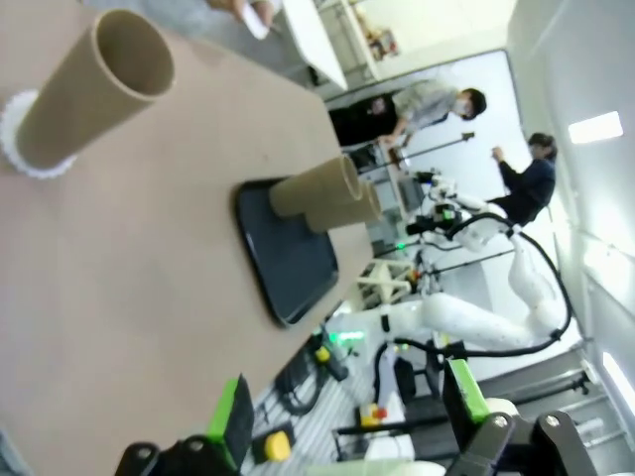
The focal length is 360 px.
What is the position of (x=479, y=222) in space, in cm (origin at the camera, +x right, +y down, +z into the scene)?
(52.1, -6.8, 108.8)

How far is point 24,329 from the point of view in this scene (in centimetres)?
22.5

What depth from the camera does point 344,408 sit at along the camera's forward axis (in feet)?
3.494

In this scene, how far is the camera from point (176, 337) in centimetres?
38.9

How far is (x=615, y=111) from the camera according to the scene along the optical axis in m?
1.763

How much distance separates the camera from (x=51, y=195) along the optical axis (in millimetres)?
280

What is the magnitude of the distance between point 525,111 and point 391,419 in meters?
3.206

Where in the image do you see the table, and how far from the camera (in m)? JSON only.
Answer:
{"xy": [129, 298], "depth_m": 0.344}

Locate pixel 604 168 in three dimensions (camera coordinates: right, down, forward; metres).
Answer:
(2.330, -0.614, 2.240)

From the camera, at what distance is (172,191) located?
447 millimetres

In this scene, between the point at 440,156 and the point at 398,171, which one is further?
the point at 440,156

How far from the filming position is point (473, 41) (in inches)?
118.58

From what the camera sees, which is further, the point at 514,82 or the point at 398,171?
the point at 514,82

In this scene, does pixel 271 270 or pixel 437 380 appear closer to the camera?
pixel 271 270

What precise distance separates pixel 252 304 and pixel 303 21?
4.322 feet

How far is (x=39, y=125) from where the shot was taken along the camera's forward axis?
0.225m

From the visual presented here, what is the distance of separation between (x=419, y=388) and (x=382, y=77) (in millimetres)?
3126

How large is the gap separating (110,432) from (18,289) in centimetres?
15.6
